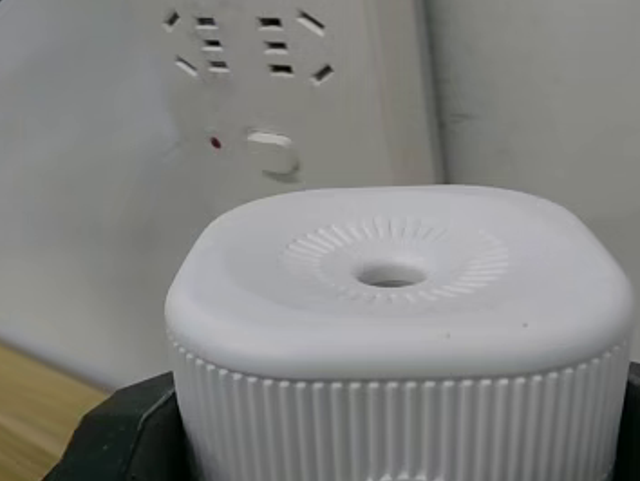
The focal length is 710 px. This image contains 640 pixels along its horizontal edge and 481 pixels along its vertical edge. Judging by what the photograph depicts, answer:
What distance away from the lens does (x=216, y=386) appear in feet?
0.249

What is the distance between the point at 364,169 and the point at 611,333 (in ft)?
0.450

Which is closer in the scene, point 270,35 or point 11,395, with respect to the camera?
point 270,35

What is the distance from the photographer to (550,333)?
0.071 meters

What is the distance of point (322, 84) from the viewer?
19.7 cm

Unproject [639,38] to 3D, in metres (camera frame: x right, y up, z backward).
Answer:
(0.075, 0.047, -0.170)

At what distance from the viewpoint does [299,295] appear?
8.1cm

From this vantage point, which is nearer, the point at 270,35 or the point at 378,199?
the point at 378,199

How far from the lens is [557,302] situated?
0.076 metres

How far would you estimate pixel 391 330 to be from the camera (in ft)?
0.233

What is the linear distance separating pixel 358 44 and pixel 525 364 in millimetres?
131

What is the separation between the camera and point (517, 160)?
0.205 meters

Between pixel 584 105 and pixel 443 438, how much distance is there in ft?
0.457

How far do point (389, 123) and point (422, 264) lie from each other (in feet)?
0.347

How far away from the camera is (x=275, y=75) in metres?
0.205

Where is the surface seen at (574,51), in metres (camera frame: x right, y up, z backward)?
(0.064, 0.047, -0.181)

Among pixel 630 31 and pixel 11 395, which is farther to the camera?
pixel 11 395

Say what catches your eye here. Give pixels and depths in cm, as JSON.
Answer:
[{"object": "mosquito repellent heater", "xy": [398, 395], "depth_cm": 7.0}]
